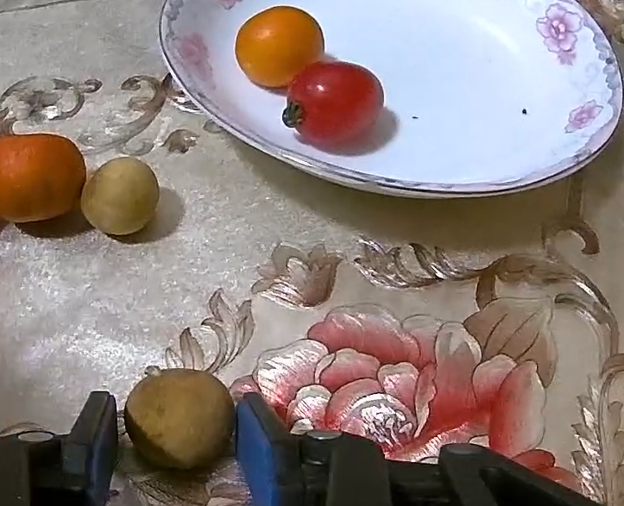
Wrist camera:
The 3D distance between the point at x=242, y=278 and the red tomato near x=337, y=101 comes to 6.4 cm.
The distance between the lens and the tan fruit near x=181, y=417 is 12.9 cm.
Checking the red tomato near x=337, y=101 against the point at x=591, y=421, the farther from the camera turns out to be the red tomato near x=337, y=101.
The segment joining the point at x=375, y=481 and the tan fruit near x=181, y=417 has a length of 5.8 cm.
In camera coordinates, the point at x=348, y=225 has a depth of 20.7 cm.
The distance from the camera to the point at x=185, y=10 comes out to 23.1 cm.
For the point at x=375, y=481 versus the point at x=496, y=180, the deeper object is the point at x=496, y=180.
